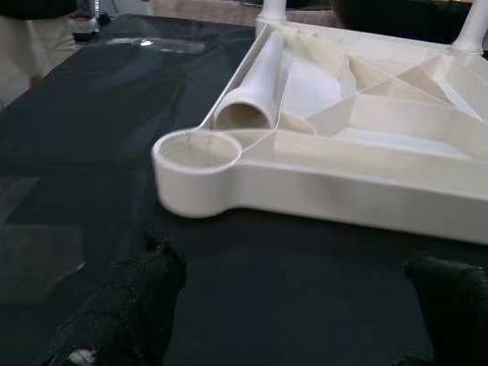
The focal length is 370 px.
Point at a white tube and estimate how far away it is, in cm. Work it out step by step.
Position in the image: (470, 40)
Edge pixels: (465, 21), (487, 28)
Apparent size = √((487 − 465)² + (28 − 21)²) = 23 px
Actual size ≈ 3.3 cm
Distance = focal length × actual size ÷ apparent size = 370 × 3.3 ÷ 23 = 53.1 cm
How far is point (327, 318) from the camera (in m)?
0.18
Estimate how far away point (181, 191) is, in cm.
22.0
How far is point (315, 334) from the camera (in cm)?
17.7
